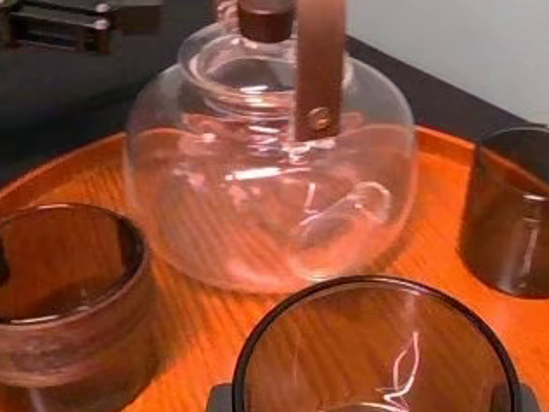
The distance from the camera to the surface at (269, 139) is 0.284 m.
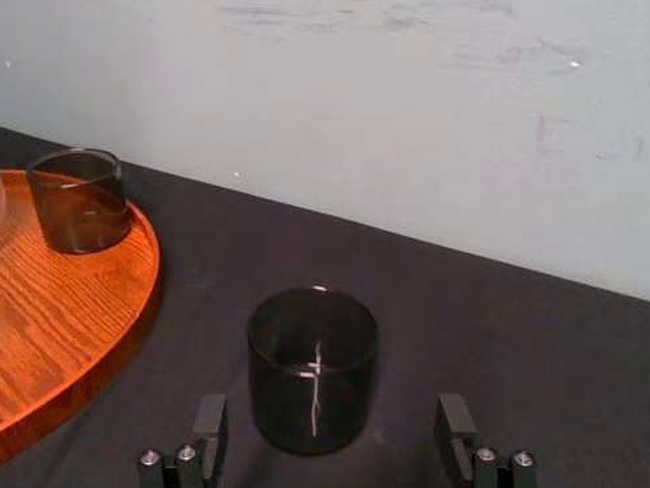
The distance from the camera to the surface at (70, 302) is 0.341 m.
